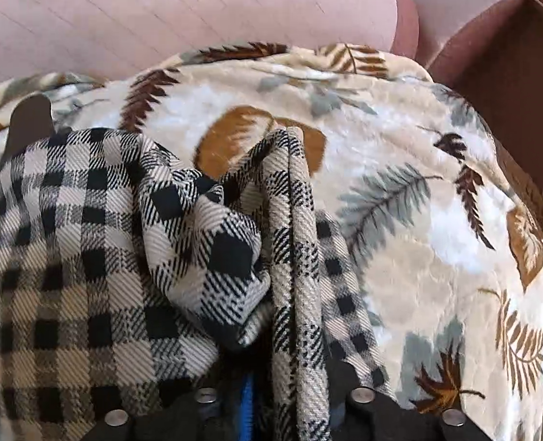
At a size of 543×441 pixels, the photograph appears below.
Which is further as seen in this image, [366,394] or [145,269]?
[145,269]

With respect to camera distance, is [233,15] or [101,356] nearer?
[101,356]

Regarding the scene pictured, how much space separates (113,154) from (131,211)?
0.129ft

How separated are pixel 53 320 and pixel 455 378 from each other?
1.001 feet

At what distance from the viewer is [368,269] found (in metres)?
0.247

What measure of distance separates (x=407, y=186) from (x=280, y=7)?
0.302 m

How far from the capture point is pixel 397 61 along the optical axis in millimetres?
421

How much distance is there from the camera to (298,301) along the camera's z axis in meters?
0.087

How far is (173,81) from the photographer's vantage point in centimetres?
32.7

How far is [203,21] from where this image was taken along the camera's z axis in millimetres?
322

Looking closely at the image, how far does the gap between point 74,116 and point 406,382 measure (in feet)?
1.407

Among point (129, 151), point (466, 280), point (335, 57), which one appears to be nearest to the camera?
point (129, 151)

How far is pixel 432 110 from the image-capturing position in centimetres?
39.9

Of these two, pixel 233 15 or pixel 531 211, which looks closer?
pixel 233 15

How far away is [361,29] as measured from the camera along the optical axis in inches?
15.66

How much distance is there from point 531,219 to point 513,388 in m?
0.326

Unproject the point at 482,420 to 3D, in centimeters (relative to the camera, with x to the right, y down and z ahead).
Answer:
(20.4, 18.6, 18.2)

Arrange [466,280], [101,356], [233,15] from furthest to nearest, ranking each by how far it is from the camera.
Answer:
[233,15], [466,280], [101,356]

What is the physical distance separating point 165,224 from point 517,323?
0.397m

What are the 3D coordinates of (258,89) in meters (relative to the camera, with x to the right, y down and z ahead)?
(-0.017, -0.156, 0.331)

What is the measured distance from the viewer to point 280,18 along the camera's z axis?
13.93 inches

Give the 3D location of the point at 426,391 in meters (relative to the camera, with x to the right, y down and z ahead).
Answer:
(0.133, 0.143, 0.197)

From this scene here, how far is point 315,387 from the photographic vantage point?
0.071 m
